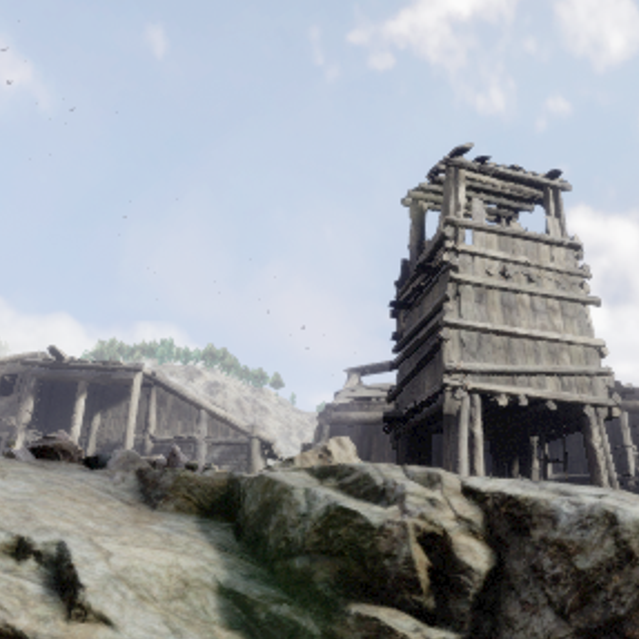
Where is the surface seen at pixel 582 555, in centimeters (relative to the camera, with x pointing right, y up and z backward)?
(173, -155, -459)

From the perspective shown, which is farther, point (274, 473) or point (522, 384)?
point (522, 384)

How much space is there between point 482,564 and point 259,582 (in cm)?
170

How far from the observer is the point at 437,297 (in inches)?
603

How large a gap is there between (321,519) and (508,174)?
12691 millimetres

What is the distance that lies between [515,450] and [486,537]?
12.8 meters

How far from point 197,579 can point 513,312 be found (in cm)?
1091

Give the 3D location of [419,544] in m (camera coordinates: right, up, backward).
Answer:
(0.73, -1.59, -5.05)

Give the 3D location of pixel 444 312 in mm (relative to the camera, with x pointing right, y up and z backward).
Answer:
(2572, 112, -14288)

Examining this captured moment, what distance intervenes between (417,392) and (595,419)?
3751 mm

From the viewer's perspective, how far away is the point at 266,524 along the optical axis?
5.88 m

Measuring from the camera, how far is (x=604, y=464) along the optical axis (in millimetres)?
13750

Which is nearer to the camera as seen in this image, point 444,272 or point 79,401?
point 444,272

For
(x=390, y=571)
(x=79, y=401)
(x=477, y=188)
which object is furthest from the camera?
(x=79, y=401)

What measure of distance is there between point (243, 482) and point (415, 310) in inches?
427

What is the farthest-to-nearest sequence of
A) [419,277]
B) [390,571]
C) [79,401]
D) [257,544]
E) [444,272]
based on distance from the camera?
[79,401]
[419,277]
[444,272]
[257,544]
[390,571]

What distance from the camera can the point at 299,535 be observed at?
549cm

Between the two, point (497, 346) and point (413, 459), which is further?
point (413, 459)

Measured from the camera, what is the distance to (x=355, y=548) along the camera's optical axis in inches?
203

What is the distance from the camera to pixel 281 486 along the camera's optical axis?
5.88 metres

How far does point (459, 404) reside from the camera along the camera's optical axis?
537 inches

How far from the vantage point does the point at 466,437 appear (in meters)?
13.4

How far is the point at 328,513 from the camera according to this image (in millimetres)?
5329
